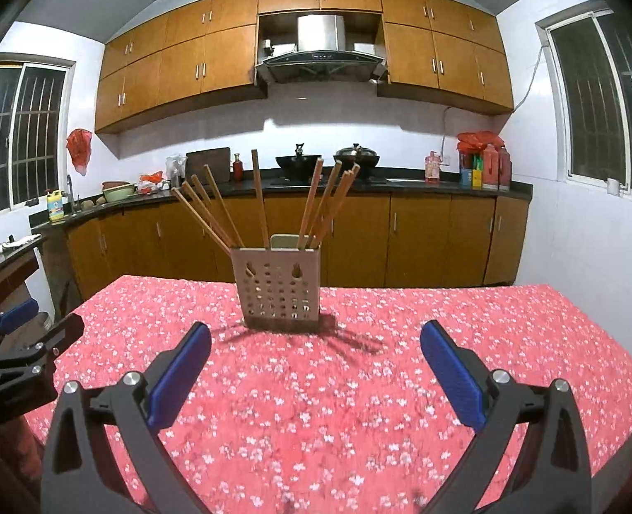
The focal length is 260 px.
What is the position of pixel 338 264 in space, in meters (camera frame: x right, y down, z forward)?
(0.139, 0.045, 1.597)

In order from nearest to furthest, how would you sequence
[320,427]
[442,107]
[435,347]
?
[435,347] → [320,427] → [442,107]

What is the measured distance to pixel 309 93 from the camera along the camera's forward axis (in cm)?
173.1

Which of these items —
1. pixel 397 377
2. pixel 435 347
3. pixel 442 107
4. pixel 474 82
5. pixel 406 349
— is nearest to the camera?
pixel 435 347

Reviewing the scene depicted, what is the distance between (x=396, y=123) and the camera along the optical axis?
178.8 centimetres

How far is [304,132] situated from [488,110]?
63.94 inches

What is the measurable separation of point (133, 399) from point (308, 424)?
0.235m

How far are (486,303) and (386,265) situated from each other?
1.147 m

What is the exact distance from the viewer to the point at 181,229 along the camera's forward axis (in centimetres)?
152.9

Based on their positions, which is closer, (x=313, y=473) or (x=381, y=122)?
(x=313, y=473)

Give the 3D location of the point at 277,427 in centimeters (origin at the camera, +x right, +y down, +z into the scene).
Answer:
(-4.2, 18.6, 23.1)

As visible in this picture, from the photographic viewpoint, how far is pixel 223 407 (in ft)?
0.823

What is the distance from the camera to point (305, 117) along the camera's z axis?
1801 millimetres

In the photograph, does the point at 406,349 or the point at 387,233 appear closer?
the point at 406,349

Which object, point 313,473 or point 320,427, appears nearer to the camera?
point 313,473

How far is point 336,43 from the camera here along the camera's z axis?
4.340 feet

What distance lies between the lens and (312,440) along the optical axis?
0.707 ft

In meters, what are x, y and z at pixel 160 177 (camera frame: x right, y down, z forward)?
(-1.406, -0.711, 1.909)

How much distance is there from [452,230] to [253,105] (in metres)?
1.789

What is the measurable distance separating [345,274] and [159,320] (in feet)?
4.283

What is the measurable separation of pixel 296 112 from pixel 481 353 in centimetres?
200.5

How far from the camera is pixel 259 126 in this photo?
5.998 ft

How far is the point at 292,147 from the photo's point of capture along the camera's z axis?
74.13 inches
